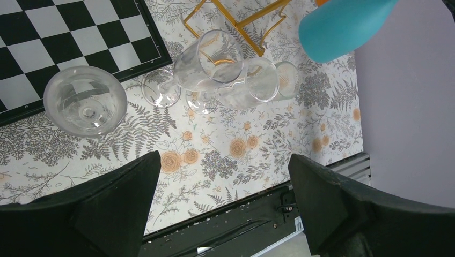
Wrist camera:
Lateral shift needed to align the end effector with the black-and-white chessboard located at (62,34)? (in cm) That's 22.7 cm left.
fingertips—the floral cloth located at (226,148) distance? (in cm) 32.9 cm away.
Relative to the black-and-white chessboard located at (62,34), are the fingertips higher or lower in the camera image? In the camera image, the fingertips appear lower than the black-and-white chessboard located at (62,34).
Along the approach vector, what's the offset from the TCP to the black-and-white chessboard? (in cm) About 22.2 cm along the axis.
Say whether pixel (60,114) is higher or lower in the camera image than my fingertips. In the camera image, pixel (60,114) appears higher than the fingertips.
